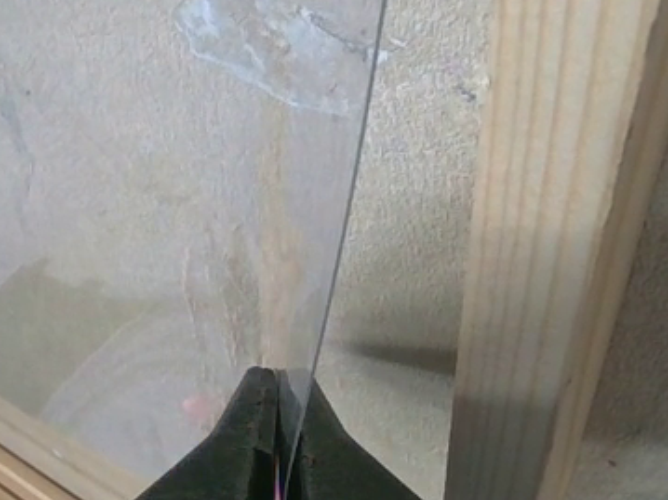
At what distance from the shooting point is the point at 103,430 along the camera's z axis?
0.254 metres

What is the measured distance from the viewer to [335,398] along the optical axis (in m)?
0.167

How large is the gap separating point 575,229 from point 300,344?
84mm

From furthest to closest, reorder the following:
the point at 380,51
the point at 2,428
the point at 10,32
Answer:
the point at 2,428, the point at 10,32, the point at 380,51

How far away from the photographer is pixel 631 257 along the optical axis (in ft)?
0.340

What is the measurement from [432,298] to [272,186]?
3.3 centimetres

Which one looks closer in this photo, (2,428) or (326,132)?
(326,132)

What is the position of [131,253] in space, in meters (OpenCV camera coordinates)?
(-0.046, 0.001, 0.180)

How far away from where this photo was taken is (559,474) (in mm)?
120

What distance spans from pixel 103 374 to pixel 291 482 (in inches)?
5.79

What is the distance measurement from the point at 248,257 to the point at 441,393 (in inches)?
1.75

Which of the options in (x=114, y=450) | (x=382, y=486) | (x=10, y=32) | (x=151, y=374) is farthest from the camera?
(x=114, y=450)

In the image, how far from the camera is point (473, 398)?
0.111 metres

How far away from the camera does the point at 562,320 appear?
94 millimetres

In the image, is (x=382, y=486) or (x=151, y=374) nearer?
(x=382, y=486)

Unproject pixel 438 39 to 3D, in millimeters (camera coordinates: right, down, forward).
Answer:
(13, -27, 106)

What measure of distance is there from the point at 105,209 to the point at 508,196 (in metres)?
0.111

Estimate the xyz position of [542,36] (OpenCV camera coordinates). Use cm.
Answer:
(1.9, -2.0, 7.7)

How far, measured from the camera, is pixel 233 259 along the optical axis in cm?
15.8

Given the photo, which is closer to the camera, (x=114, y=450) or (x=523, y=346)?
(x=523, y=346)

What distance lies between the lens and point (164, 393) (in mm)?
212

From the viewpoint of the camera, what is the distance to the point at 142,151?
0.156 meters
